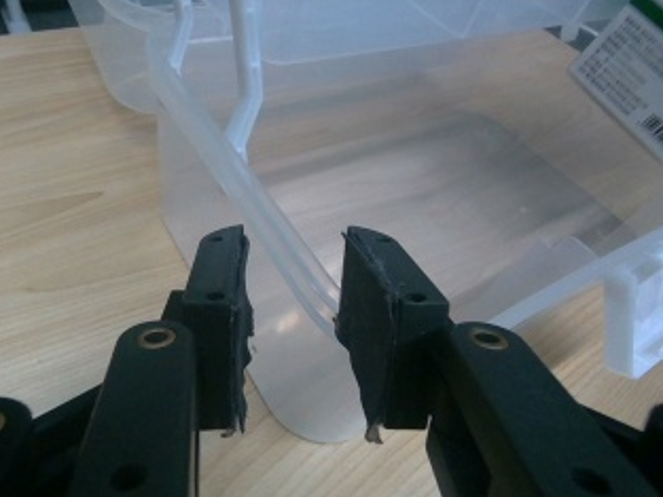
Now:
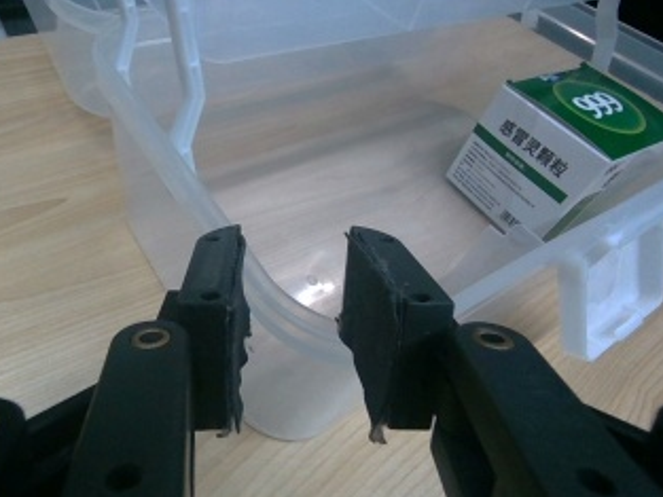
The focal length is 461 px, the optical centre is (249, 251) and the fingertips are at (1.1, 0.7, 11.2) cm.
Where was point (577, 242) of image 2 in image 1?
[627, 258]
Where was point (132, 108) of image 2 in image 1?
[185, 105]
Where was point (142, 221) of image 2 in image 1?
[180, 217]
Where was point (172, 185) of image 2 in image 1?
[224, 180]
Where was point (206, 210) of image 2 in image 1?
[261, 206]
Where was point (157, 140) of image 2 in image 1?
[211, 136]
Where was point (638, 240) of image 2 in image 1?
out of view
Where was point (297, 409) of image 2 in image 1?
[331, 411]
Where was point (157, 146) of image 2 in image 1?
[211, 142]
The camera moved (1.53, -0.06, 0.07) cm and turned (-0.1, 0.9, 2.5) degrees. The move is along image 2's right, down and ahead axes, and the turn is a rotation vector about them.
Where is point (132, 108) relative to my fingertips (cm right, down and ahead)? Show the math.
Same point in image 1: (185, 105)
Lens distortion: small
Without the rotation = (185, 105) rotated by (0.1, -0.9, -2.5) degrees = (171, 107)
Parallax in x = 171 - 132 = 39 px
Pixels from centre = 171 - 249 = -78 px
Depth = (focal length * move right - pixels from centre * move ahead) / parallax = (461 * 1.53 - (-78) * 0.07) / 39 = (705.33 - (-5.46)) / 39 = 710.79 / 39 = 18.2 cm
Right of the camera = (x - centre x) * depth / focal length = (132 - 249) * 18.2 / 461 = -4.6 cm
Down from the camera = (y - centre y) * depth / focal length = (108 - 251) * 18.2 / 461 = -5.6 cm
From the fingertips = (right, down, depth) - fingertips = (-4.6, -5.6, 18.2) - (1.1, 0.7, 11.2) = (-5.7, -6.3, 7.0) cm
Is that point where the fingertips would close? no
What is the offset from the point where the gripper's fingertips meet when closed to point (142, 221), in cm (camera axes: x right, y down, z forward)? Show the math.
Same point in image 1: (180, 217)
Lens distortion: small
Without the rotation = (180, 217) rotated by (0.1, -0.9, -2.5) degrees = (171, 219)
Parallax in x = 171 - 142 = 29 px
Pixels from centre = 171 - 249 = -78 px
Depth = (focal length * move right - pixels from centre * move ahead) / parallax = (461 * 1.53 - (-78) * 0.07) / 29 = (705.33 - (-5.46)) / 29 = 710.79 / 29 = 24.5 cm
Right of the camera = (x - centre x) * depth / focal length = (142 - 249) * 24.5 / 461 = -5.7 cm
Down from the camera = (y - centre y) * depth / focal length = (221 - 251) * 24.5 / 461 = -1.6 cm
From the fingertips = (right, down, depth) - fingertips = (-5.7, -1.6, 24.5) - (1.1, 0.7, 11.2) = (-6.8, -2.3, 13.3) cm
Is that point where the fingertips would close? no
